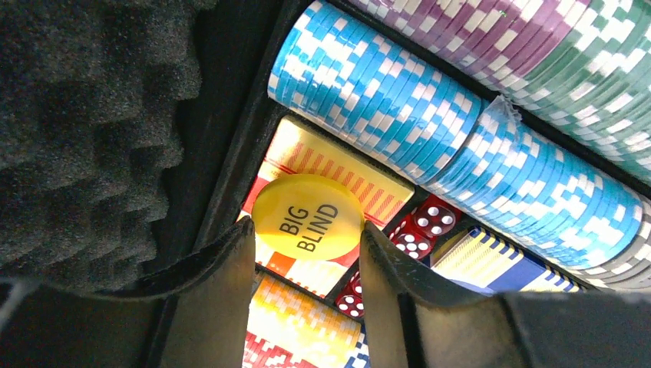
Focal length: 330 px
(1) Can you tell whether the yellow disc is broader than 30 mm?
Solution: Yes
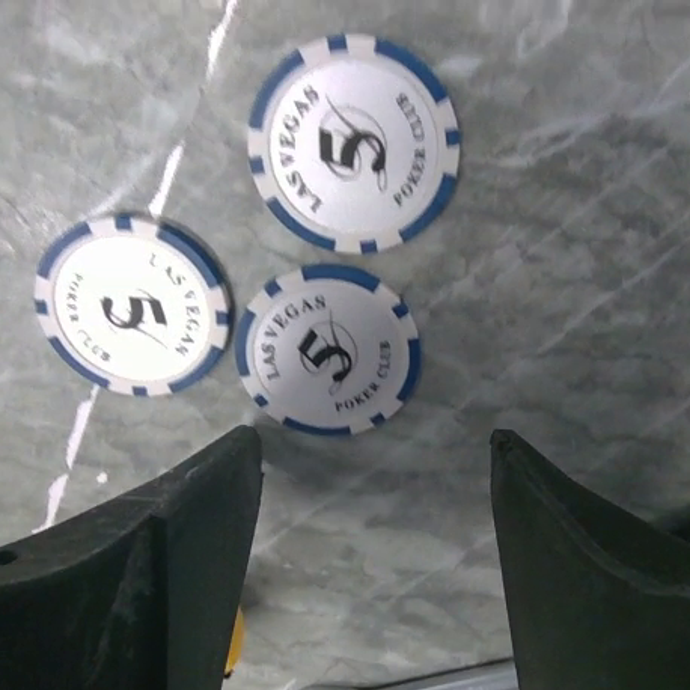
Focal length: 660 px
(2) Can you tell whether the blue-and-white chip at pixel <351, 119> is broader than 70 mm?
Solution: No
